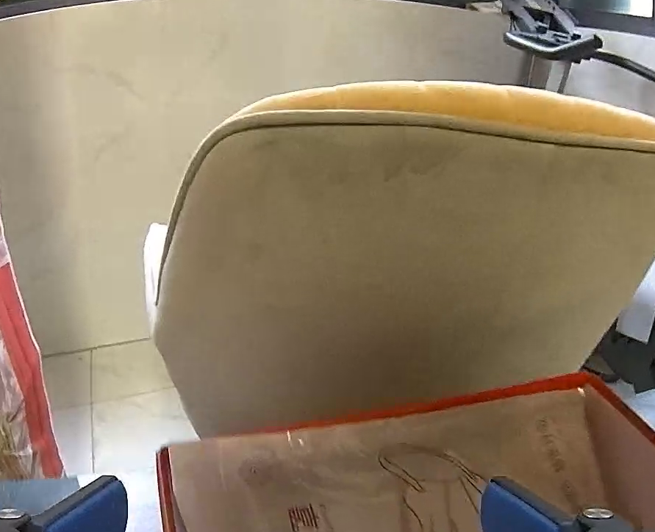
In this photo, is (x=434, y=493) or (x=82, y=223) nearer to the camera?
(x=434, y=493)

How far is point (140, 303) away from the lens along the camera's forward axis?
159.4cm

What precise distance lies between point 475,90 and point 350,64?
53.07 inches

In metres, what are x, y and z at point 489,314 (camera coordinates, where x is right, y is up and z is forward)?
(0.122, -0.034, 0.399)

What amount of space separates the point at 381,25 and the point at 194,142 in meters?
0.652

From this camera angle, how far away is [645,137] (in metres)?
0.333

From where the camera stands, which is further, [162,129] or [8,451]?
[162,129]

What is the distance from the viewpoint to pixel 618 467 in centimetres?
32.5

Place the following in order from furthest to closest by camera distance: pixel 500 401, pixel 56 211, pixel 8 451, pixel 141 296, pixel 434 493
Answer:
pixel 141 296, pixel 56 211, pixel 8 451, pixel 500 401, pixel 434 493

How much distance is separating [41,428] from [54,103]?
0.943 meters

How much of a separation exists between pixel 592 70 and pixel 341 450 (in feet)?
5.167

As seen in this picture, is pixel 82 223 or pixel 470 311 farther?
pixel 82 223

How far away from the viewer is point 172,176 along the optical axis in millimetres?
1496

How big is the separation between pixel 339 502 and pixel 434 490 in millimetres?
60

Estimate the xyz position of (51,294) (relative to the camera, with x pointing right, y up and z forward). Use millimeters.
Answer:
(-812, -62, 1484)

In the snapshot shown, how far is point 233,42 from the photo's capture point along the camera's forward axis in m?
1.417

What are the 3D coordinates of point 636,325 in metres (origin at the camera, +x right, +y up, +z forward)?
(0.712, -0.111, 1.118)

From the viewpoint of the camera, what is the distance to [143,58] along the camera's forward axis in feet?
4.407

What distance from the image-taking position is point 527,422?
34.0cm

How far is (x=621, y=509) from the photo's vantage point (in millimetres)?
310

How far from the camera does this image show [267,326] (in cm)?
38.0

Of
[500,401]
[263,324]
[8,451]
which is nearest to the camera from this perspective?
[500,401]

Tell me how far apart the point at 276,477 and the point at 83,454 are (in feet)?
3.651
